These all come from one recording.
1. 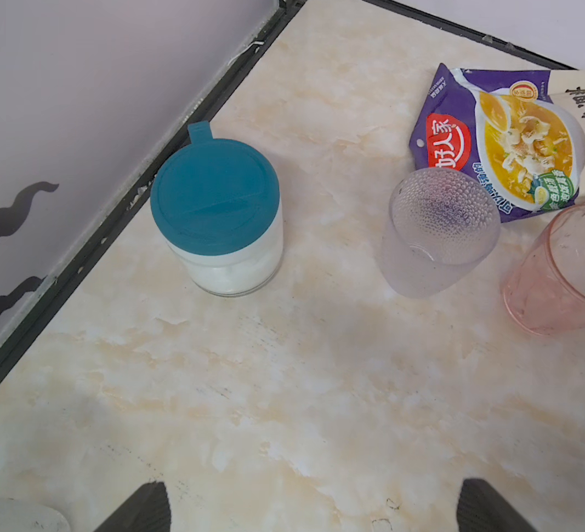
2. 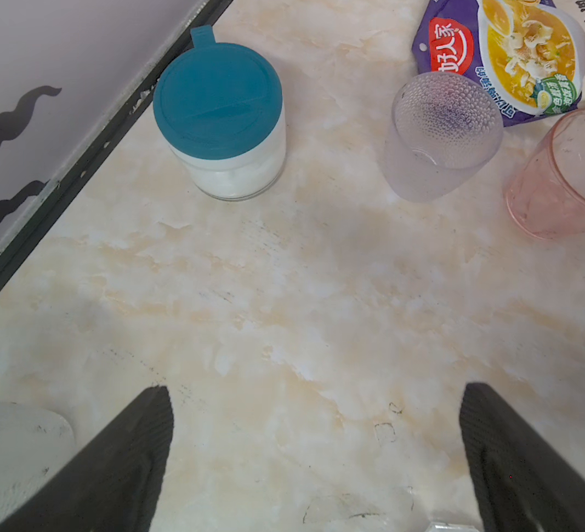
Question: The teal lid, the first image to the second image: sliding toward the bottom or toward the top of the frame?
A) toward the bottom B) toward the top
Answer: B

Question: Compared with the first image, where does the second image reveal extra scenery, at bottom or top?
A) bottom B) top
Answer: A

